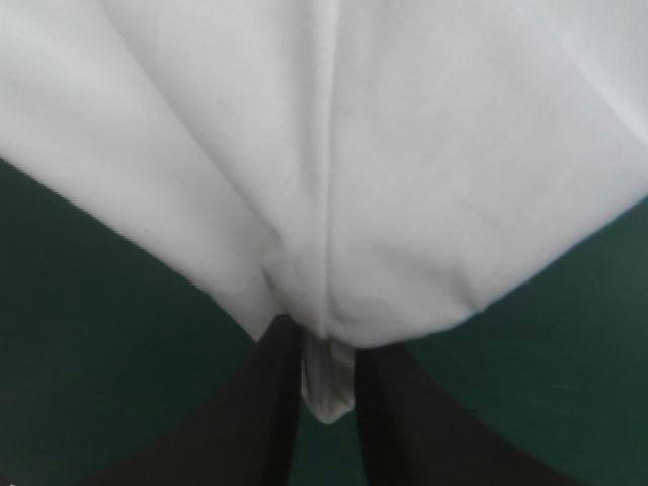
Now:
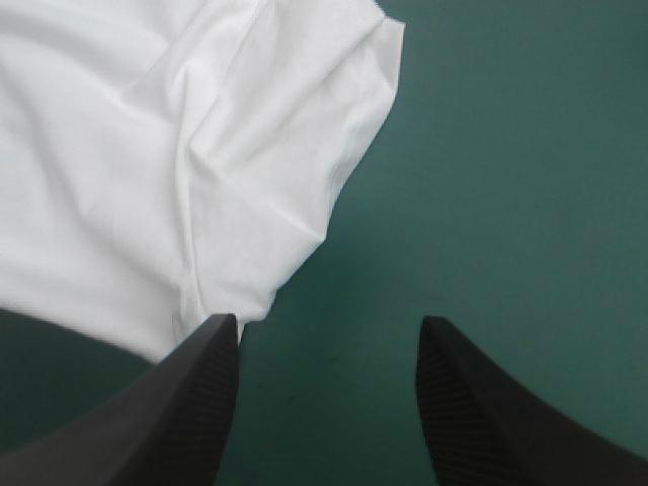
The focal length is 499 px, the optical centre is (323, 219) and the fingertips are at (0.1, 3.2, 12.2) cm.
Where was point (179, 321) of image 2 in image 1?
[275, 291]
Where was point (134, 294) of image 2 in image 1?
[199, 186]
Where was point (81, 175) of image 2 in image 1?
out of view
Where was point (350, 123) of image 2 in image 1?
out of view
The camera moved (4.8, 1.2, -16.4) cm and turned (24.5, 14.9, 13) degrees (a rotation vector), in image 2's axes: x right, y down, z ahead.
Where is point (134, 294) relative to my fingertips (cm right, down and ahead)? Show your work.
In image 1: (199, 186)
Lens distortion: small
With the camera's turn undone = (199, 186) rotated by (-24.5, -14.9, -13) degrees = (51, 470)
Parallax in y = 470 - 294 = 176 px
Pixels from centre = 470 - 219 = 251 px
Depth = (focal length × move down - pixels from centre × move ahead) / parallax = (499 × 1.2 - 251 × (-16.4)) / 176 = (598.8 - (-4116.4)) / 176 = 4715.2 / 176 = 26.8 cm
Right of the camera = (x - centre x) × depth / focal length = (134 - 323) × 26.8 / 499 = -10.2 cm
Down from the camera = (y - centre y) × depth / focal length = (294 - 219) × 26.8 / 499 = 4.0 cm
Offset = (right, down, depth) - fingertips = (-10.2, 4.0, 26.8) - (0.1, 3.2, 12.2) = (-10.3, 0.8, 14.6) cm
Would closing now pinch that exact spot? no
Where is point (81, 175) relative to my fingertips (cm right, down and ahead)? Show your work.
In image 1: out of view, so can't triangulate
Estimated depth ≈ 27.4 cm
Right of the camera ≈ -13.1 cm
Down from the camera ≈ -2.4 cm
Offset = (right, down, depth) - fingertips = (-13.1, -2.4, 27.4) - (0.1, 3.2, 12.2) = (-13.2, -5.6, 15.2) cm
Would closing now pinch that exact spot? no
